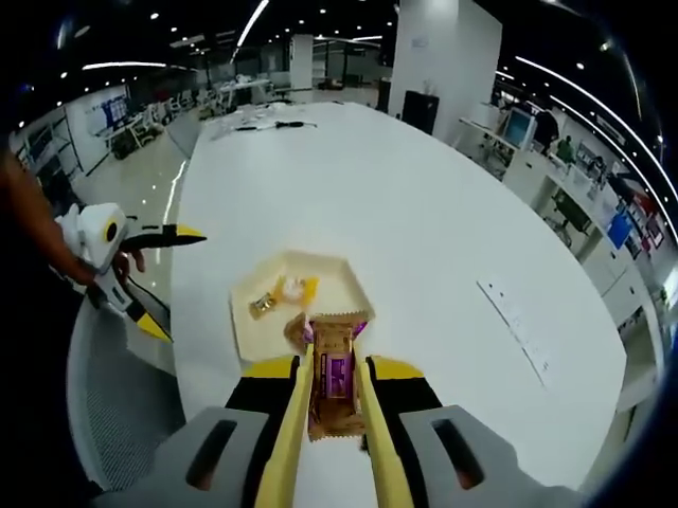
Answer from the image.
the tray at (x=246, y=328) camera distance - 0.311 m
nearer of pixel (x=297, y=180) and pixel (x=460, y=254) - Pixel (x=460, y=254)
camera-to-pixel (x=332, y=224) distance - 0.479 m
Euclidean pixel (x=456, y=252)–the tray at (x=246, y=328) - 0.444 m
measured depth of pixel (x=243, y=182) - 0.587 m
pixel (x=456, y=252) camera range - 0.448 m
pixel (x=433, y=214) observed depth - 0.531 m
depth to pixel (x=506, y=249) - 0.468 m
